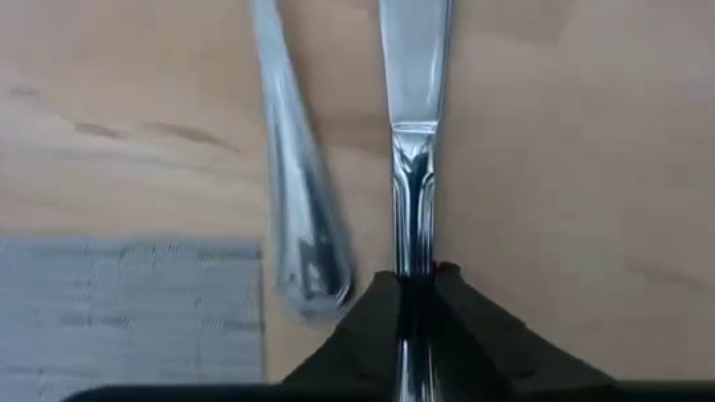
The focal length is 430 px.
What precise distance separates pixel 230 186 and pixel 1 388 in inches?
3.46

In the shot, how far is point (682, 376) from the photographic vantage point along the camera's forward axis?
92mm

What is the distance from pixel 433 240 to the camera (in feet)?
0.331

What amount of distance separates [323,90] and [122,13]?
5.3 cm

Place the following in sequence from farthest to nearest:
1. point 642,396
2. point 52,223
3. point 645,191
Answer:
point 52,223
point 645,191
point 642,396

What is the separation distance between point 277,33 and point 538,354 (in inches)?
3.42

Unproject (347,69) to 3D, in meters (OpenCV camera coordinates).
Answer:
(-0.002, -0.031, 0.102)

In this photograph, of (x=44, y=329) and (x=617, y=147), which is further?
(x=44, y=329)

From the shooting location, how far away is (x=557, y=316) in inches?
3.73

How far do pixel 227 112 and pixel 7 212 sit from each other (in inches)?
2.66

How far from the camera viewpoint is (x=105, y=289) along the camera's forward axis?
112 millimetres

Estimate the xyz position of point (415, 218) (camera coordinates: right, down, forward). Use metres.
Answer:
(0.014, 0.004, 0.101)

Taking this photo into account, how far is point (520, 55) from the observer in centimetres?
9.4

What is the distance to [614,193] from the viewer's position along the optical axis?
0.298ft

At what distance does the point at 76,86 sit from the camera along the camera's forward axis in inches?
4.35

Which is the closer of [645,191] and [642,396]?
[642,396]

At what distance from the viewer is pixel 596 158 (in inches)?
3.59
